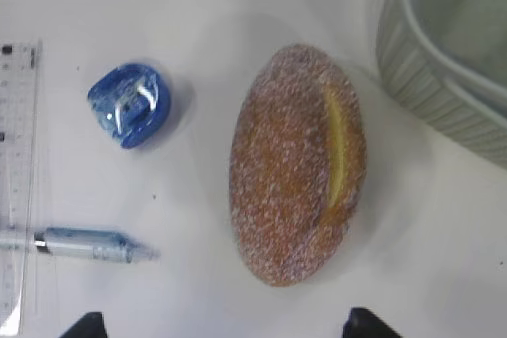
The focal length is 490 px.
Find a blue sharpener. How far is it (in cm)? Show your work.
Pixel: (131, 103)
Opposite edges: (102, 127), (162, 77)
Size in pixels = √((162 - 102)² + (127 - 77)²) = 78 px
Real size ≈ 4.1 cm
Distance from the camera = focal length × real size / size in pixels = 490 × 4.1 / 78 = 25.8 cm
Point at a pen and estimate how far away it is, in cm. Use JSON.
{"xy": [35, 241], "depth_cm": 26.8}
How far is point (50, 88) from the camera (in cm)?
27.9
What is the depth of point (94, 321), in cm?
11.0
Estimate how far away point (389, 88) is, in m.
0.25
